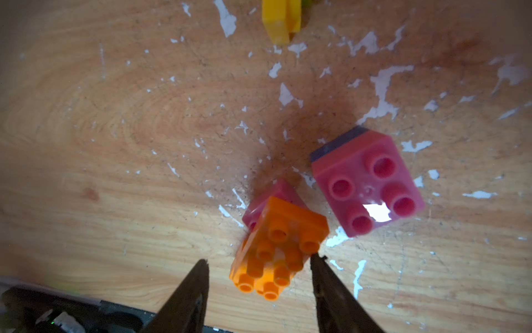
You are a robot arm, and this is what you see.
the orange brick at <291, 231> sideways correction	right: 13 millimeters
